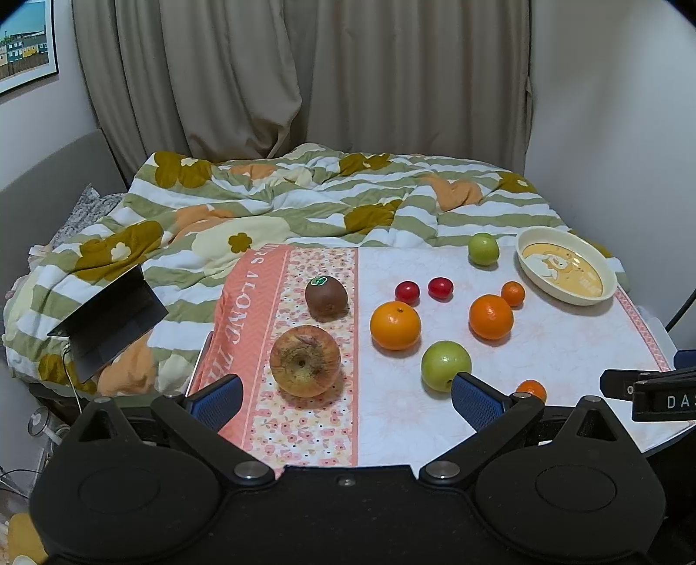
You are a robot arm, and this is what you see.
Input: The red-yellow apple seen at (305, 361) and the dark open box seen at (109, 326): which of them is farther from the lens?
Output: I think the dark open box.
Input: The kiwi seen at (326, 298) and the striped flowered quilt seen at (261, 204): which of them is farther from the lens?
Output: I think the striped flowered quilt.
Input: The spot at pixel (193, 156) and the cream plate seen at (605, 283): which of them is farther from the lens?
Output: I think the spot at pixel (193, 156).
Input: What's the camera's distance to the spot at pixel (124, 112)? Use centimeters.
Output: I'd say 111.7 centimeters.
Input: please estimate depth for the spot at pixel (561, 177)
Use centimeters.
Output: That's 107.2 centimeters.
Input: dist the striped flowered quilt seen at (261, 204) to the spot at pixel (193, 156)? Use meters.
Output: My estimate is 0.680 meters.
